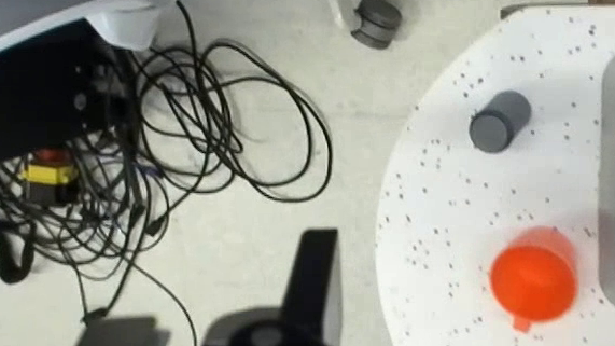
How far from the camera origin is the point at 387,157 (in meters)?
1.217

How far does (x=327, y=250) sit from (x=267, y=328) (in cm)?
2.9

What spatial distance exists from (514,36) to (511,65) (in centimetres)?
1.9

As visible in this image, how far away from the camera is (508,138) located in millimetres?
463

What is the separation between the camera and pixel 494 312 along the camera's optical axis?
1.794 ft

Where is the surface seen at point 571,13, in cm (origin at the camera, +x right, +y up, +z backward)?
(16.1, 9.8, -46.6)

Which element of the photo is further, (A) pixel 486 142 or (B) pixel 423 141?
(B) pixel 423 141

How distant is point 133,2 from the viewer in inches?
23.89

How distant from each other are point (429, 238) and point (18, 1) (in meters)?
0.311

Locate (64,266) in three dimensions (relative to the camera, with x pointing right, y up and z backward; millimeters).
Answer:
(-464, -182, -1625)

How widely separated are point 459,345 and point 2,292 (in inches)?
54.21

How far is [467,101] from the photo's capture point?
1.715 ft

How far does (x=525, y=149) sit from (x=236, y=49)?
83.4 centimetres

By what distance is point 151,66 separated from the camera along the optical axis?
1.379 m

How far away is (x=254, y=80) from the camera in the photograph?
4.219 feet

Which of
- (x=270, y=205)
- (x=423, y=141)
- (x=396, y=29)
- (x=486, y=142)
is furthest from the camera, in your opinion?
(x=270, y=205)

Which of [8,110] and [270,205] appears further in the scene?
[270,205]

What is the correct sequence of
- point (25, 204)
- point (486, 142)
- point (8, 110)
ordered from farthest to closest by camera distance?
point (25, 204) > point (8, 110) > point (486, 142)

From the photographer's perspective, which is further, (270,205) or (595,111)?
(270,205)

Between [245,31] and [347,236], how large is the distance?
366mm

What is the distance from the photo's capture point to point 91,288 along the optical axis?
63.26 inches

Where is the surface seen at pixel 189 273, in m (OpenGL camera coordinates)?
(-0.212, -0.183, -1.498)

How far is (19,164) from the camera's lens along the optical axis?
153.1cm
